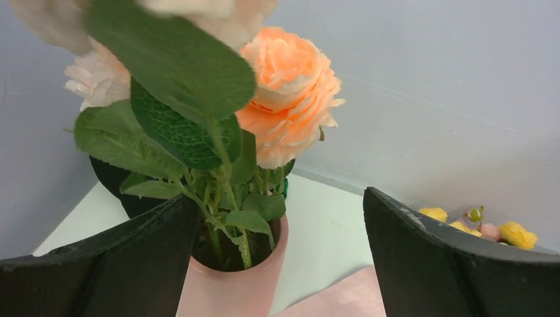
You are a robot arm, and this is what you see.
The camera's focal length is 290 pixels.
In order to align with the vase near (227, 290), should the arm translate left or right? -> left
